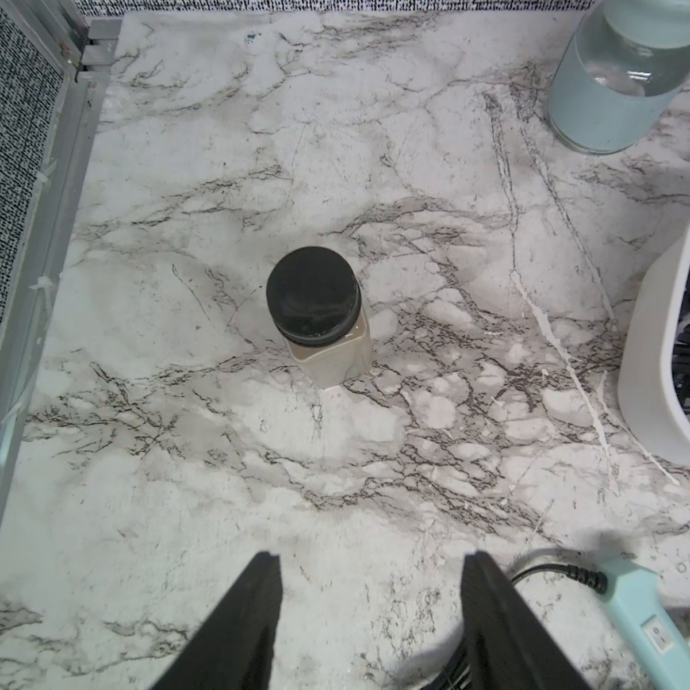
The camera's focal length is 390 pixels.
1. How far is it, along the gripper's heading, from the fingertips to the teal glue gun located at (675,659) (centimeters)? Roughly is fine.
5
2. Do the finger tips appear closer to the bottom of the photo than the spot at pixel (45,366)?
yes
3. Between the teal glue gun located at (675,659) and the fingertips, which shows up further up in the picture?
the fingertips
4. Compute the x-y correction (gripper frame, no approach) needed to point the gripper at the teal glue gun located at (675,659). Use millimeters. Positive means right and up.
(+168, -144)
